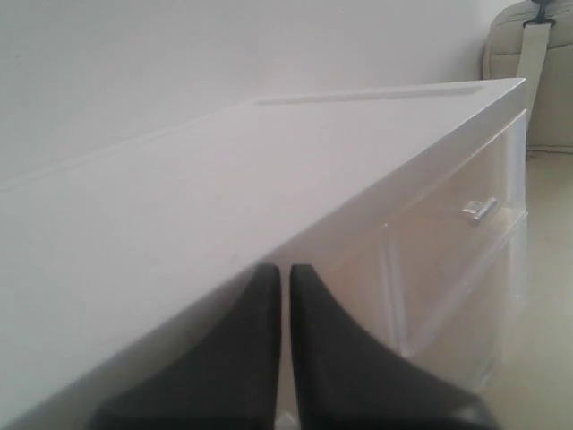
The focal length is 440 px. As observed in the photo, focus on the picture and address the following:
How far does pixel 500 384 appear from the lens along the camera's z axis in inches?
14.16

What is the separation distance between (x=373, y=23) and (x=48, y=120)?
413 millimetres

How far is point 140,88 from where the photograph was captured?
1.094ft

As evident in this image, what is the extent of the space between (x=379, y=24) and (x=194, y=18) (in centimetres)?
29.4

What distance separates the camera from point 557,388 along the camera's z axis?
345 mm

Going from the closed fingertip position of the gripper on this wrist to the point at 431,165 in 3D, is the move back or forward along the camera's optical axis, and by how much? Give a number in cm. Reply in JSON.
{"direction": "forward", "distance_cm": 7.3}

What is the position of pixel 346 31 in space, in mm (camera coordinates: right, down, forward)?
(72, -191, 518)

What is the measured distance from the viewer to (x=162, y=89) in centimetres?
34.7

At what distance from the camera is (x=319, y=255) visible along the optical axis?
0.472 feet

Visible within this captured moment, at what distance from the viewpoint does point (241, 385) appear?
60 mm

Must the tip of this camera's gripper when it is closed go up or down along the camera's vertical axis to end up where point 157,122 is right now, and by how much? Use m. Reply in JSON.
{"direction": "up", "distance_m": 0.089}

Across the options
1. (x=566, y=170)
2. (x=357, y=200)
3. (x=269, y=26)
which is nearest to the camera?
(x=357, y=200)

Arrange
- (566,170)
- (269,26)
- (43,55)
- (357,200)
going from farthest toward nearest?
(566,170) → (269,26) → (43,55) → (357,200)

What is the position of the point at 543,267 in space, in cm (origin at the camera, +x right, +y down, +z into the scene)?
(28.8, 8.0, 49.5)

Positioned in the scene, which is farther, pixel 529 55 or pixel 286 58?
pixel 529 55

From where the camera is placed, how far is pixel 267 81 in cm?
43.2

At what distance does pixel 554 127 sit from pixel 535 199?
23.4cm

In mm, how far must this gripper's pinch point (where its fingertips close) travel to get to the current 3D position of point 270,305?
30

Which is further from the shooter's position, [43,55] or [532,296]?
[532,296]

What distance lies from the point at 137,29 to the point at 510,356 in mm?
405

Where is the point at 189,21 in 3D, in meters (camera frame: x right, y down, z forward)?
(-0.077, -0.140, 0.356)

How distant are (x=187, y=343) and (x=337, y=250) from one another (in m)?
0.061

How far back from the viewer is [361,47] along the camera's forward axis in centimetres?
54.6

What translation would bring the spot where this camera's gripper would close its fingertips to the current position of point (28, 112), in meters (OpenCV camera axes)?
(-0.164, -0.084, 0.162)

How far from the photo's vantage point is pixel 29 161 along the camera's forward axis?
0.287m

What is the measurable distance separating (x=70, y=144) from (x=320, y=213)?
227 millimetres
